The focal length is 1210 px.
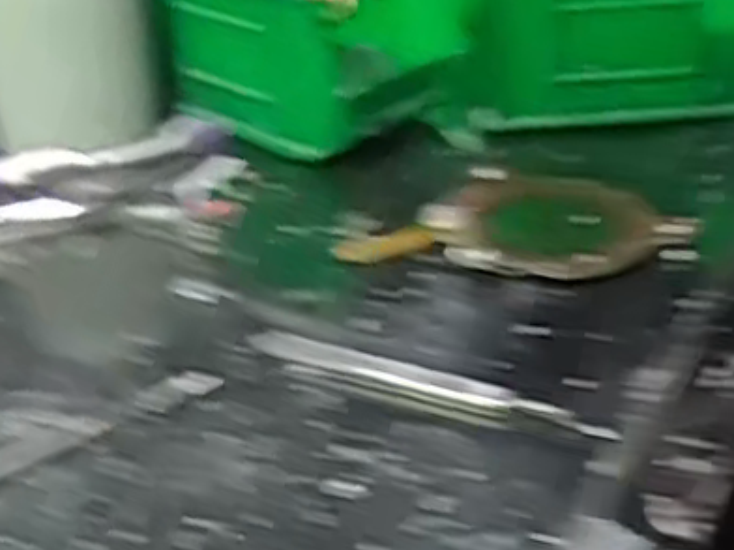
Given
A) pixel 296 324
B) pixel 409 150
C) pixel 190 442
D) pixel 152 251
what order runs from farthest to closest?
1. pixel 409 150
2. pixel 152 251
3. pixel 296 324
4. pixel 190 442

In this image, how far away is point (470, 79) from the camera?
615mm

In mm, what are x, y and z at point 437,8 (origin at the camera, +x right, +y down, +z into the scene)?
(36, -138, 629)

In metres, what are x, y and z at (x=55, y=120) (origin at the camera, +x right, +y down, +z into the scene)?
(-0.157, -0.078, 0.616)

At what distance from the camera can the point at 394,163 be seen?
59.3 centimetres

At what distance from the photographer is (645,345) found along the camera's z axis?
444 millimetres

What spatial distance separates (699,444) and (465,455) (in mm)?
77

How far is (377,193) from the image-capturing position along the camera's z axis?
22.86 inches

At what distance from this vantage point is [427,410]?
0.421 m

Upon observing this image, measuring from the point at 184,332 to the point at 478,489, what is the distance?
0.152 meters

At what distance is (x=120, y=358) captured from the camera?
466 millimetres

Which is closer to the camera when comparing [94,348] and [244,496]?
[244,496]

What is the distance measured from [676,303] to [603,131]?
0.588 ft

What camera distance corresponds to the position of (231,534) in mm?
369

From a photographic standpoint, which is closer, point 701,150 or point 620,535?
point 620,535

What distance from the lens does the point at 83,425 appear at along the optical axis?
1.385 ft

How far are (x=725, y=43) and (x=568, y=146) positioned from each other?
96mm

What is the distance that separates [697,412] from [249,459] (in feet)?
0.498

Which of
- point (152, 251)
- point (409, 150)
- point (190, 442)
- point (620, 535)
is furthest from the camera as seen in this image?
point (409, 150)

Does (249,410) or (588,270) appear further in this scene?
(588,270)

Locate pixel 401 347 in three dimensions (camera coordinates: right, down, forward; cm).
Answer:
(1.3, 2.7, 45.3)

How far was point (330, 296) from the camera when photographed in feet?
1.618

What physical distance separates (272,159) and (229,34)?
2.76 inches
